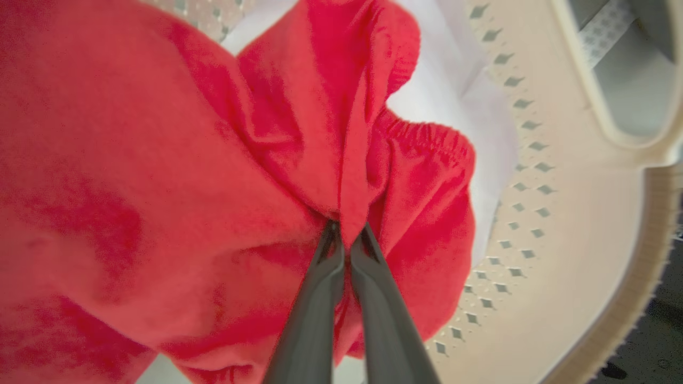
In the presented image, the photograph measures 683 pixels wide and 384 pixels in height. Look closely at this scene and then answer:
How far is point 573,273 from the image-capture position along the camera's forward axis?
117 millimetres

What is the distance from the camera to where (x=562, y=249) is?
0.125m

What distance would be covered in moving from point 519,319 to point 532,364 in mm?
21

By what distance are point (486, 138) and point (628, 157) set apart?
64 mm

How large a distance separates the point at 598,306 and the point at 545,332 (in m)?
0.024

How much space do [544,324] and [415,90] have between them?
0.448 feet

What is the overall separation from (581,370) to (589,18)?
0.331 meters

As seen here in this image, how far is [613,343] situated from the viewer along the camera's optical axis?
9.7 centimetres

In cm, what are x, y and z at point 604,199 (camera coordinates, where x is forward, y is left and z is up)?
(11.1, -11.8, 0.2)

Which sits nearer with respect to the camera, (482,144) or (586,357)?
(586,357)

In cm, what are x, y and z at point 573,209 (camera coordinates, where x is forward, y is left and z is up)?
(12.3, -11.3, -0.3)

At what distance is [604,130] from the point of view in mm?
104

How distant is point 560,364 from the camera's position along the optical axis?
0.102 metres

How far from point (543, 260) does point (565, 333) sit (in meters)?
0.036

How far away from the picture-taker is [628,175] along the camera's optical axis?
0.101 meters

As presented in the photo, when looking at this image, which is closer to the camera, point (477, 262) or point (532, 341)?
point (532, 341)

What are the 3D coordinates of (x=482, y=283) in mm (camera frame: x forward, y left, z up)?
(148, -81, -46)

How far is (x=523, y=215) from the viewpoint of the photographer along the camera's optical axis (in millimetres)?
144

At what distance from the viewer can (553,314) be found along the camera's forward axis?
0.115 metres

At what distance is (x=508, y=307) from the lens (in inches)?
5.12

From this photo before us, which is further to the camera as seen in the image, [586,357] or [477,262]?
[477,262]
